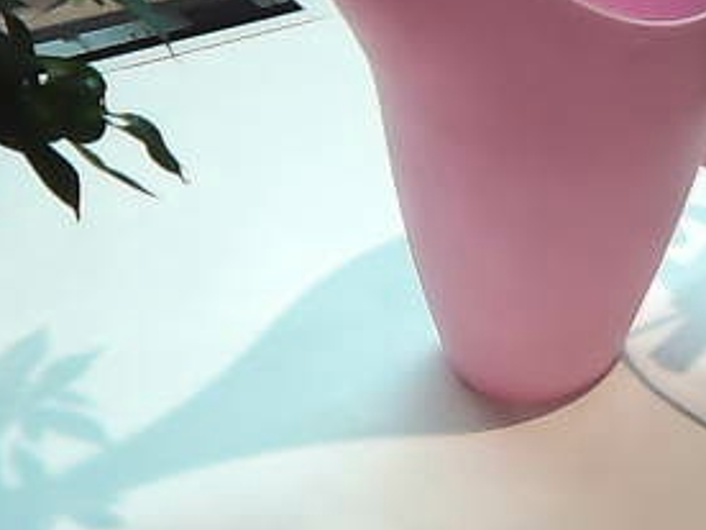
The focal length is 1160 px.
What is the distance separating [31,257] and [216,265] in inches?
3.45

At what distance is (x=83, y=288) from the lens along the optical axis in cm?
56.2

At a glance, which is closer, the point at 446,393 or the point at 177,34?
the point at 446,393

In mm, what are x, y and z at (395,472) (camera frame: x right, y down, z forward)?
(17, 83, 464)

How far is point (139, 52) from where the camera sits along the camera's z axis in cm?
74.7

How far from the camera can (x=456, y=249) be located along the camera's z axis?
16.96 inches

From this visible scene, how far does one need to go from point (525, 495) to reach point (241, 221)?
22.7 centimetres

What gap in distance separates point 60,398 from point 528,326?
0.201 meters

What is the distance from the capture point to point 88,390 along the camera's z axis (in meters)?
0.507

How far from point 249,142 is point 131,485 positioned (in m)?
0.253

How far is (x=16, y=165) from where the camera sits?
64.7cm

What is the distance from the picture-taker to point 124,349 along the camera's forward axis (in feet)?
1.731

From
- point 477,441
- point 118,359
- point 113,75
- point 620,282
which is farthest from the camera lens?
point 113,75

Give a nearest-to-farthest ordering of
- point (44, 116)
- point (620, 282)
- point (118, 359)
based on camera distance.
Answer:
1. point (44, 116)
2. point (620, 282)
3. point (118, 359)

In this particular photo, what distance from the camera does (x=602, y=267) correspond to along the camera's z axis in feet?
1.406

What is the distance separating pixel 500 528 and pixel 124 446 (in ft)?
0.513

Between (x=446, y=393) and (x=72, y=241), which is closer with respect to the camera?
(x=446, y=393)

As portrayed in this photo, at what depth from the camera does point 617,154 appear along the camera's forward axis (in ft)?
1.271

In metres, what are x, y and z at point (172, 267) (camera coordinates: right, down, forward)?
(-0.086, 0.002, 0.573)

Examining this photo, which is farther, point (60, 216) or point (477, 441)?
point (60, 216)

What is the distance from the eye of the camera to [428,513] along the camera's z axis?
446 mm

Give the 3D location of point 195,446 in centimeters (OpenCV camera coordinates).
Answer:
(-6.4, 7.4, 47.8)

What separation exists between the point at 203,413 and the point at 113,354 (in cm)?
5.6
